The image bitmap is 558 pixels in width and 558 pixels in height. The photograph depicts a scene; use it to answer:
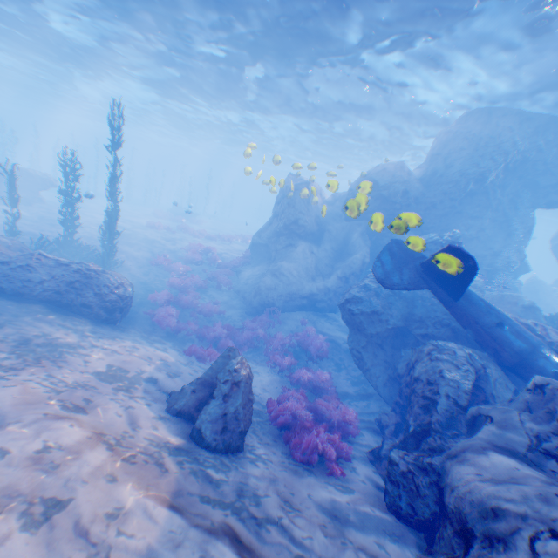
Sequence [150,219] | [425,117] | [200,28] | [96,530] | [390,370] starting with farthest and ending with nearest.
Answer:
1. [150,219]
2. [425,117]
3. [200,28]
4. [390,370]
5. [96,530]

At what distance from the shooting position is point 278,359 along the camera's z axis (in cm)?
1212

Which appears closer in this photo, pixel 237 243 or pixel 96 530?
pixel 96 530

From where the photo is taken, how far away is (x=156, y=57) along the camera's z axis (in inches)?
781

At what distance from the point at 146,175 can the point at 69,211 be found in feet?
144

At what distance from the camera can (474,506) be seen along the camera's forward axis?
4.04 m

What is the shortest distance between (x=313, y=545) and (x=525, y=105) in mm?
22004

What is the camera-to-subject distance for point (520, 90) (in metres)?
14.2

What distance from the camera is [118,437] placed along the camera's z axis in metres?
4.56

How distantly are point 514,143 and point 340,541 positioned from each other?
20.7 metres

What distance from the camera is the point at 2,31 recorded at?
2147 centimetres

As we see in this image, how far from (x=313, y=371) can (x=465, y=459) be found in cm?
708

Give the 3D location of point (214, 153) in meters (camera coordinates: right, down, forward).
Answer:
(-14.51, -27.96, 62.34)

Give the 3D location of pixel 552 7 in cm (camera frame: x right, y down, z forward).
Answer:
(913, -907, 932)

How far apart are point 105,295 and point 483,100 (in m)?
21.9

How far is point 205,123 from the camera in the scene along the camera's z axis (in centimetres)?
3603

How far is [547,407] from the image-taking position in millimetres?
5367

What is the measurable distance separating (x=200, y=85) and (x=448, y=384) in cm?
2716

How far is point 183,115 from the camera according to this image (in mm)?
34500

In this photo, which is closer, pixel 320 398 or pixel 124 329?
pixel 320 398

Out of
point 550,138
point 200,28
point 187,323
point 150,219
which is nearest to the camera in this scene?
point 187,323

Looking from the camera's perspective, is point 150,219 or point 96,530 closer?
point 96,530

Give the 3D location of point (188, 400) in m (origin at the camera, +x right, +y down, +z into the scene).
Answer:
(-2.23, 3.00, 6.88)
